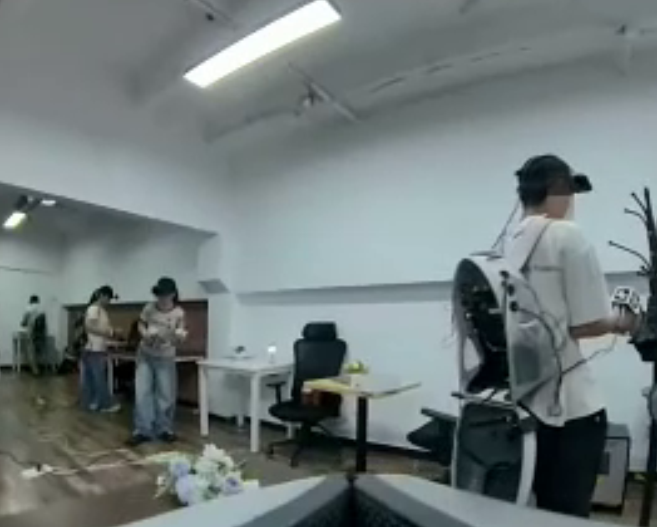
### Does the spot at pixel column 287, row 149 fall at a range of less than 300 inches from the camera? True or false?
true

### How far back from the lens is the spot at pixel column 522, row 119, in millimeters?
2601 millimeters

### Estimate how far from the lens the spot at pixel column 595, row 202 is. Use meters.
2.273 meters

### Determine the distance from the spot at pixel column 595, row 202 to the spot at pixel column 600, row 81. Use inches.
37.2 inches

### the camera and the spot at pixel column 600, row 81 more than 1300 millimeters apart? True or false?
true

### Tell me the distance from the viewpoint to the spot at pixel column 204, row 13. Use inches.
100.2 inches

